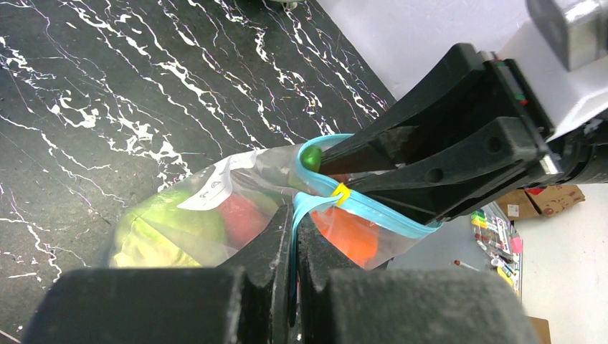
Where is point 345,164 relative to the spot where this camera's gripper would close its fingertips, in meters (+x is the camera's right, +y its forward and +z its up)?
(0.034, 0.066, 0.026)

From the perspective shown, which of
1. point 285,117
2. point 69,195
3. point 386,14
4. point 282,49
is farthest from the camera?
point 386,14

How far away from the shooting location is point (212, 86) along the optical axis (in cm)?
43.3

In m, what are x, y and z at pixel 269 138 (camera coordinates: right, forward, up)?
(-0.043, 0.466, 0.054)

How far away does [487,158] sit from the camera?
149 millimetres

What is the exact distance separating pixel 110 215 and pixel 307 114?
33.3 cm

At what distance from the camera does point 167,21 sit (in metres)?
0.42

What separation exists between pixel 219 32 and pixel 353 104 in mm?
283

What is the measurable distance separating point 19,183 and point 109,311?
33.8 centimetres

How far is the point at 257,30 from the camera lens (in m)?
0.52

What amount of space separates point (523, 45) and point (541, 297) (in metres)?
2.43

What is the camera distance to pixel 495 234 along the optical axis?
76.5 centimetres

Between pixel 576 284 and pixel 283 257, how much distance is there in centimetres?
249.1

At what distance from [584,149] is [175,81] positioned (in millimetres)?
411

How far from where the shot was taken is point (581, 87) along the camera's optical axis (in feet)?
0.43

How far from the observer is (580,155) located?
18.4 centimetres

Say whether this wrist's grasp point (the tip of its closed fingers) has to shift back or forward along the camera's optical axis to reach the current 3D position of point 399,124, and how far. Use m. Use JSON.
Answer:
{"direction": "forward", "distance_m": 0.040}

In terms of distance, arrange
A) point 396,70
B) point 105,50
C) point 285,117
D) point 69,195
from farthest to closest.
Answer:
point 396,70, point 285,117, point 105,50, point 69,195

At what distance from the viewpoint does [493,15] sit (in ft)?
1.88

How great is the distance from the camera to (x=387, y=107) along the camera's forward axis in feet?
2.28

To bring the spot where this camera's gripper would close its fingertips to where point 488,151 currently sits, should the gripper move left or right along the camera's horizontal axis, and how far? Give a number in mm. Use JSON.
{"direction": "right", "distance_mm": 94}

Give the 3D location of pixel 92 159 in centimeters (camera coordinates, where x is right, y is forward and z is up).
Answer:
(-21.2, 31.7, 1.6)

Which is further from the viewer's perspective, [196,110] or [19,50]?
[196,110]

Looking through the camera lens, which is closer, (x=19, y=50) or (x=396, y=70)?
(x=19, y=50)

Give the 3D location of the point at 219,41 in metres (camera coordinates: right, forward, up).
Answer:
(-0.119, 0.464, 0.200)

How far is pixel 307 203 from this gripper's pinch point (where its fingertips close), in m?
0.01

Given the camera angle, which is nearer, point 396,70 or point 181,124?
point 181,124
